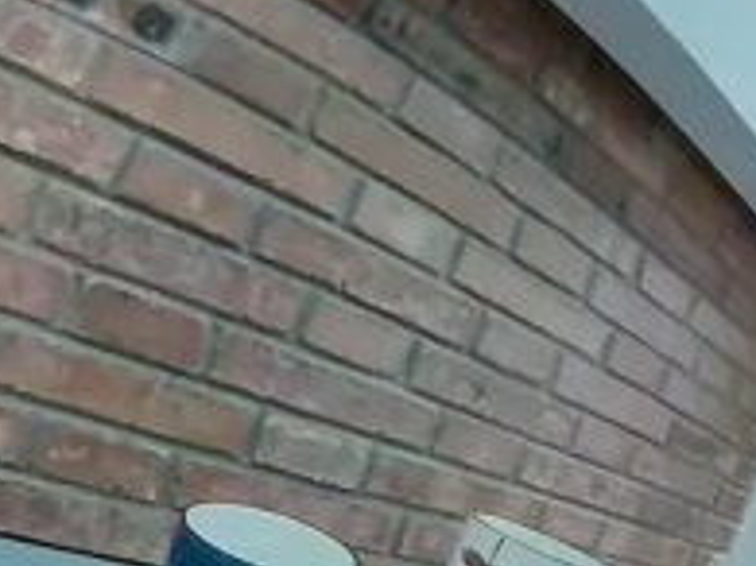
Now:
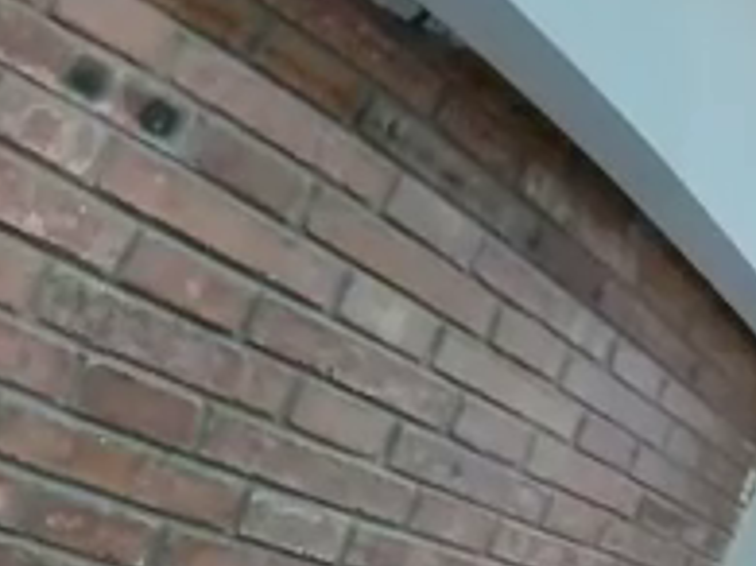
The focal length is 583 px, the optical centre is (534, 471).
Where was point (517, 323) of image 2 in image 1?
[540, 234]
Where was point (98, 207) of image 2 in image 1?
[92, 119]
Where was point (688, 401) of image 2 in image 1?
[718, 321]
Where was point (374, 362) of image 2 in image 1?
[390, 275]
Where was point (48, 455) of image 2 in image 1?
[47, 383]
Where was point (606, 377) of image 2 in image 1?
[634, 294]
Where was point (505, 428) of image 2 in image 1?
[530, 346]
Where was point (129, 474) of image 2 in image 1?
[134, 400]
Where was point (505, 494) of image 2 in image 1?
[532, 416]
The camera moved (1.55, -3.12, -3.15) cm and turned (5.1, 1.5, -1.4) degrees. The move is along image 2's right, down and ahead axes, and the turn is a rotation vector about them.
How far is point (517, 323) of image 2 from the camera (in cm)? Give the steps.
Same point in image 1: (540, 234)
Lens distortion: too large to triangulate
Estimated depth ≈ 67.4 cm
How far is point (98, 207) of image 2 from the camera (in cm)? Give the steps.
Same point in image 1: (92, 119)
Lens distortion: too large to triangulate
Estimated depth ≈ 39.3 cm
